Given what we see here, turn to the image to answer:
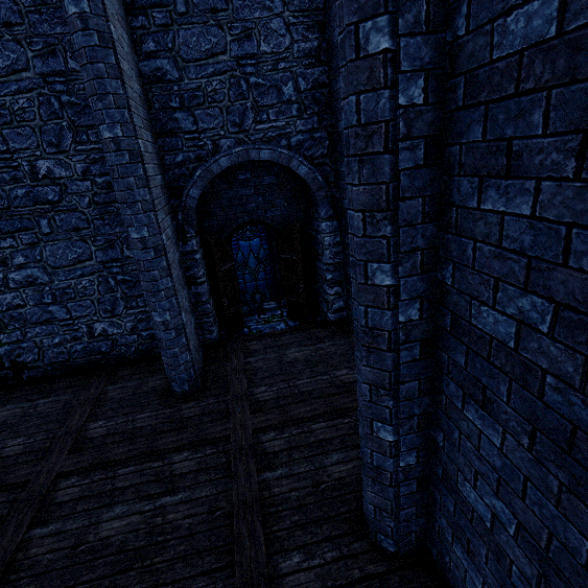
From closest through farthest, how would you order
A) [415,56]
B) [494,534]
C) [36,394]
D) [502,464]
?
[415,56], [502,464], [494,534], [36,394]

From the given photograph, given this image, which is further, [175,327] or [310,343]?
[310,343]

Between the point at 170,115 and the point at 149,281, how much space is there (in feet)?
11.0

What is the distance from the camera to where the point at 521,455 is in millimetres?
2055

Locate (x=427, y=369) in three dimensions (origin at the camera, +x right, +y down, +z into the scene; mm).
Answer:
(1103, 617, 2835)

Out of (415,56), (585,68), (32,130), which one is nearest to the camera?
(585,68)

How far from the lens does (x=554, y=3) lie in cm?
136

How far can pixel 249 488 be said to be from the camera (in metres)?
4.53

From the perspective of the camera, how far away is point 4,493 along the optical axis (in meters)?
4.85

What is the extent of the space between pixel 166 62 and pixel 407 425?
7.07 metres

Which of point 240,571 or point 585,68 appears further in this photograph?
point 240,571

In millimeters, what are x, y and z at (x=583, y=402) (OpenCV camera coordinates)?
(1326, 495, 1600)

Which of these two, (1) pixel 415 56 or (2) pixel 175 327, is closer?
(1) pixel 415 56

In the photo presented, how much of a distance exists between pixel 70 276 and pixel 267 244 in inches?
217

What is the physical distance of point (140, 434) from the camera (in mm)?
5666

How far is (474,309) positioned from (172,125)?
644 cm

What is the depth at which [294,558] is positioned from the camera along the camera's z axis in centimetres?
375

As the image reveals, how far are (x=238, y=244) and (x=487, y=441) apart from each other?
9.04 m

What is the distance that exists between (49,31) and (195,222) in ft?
13.2

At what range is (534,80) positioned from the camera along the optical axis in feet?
4.94

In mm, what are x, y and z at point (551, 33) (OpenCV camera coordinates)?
(1074, -1089, 1390)

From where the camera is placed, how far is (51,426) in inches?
239

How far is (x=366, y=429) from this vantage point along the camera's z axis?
3.19 m
